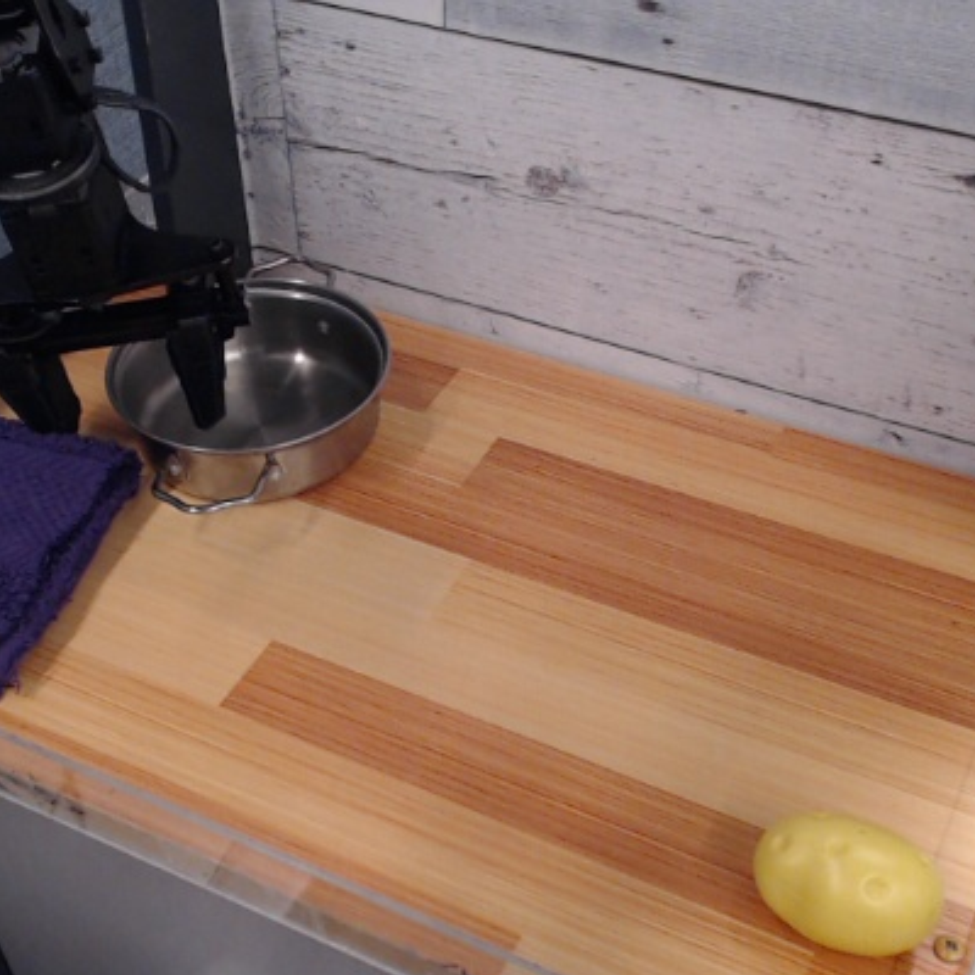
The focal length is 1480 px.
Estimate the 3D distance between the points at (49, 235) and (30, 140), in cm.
3.4
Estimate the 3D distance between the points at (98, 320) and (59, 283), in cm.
2.5
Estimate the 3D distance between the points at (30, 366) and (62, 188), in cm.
7.9
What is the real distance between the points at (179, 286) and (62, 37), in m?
0.095
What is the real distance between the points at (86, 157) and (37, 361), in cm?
8.8
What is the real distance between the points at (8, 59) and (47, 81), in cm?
1.2
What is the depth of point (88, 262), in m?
0.469
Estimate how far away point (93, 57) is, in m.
0.452
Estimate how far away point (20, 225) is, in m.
0.456
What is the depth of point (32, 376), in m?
0.501
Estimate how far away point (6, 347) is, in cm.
49.0
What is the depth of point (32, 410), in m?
0.511
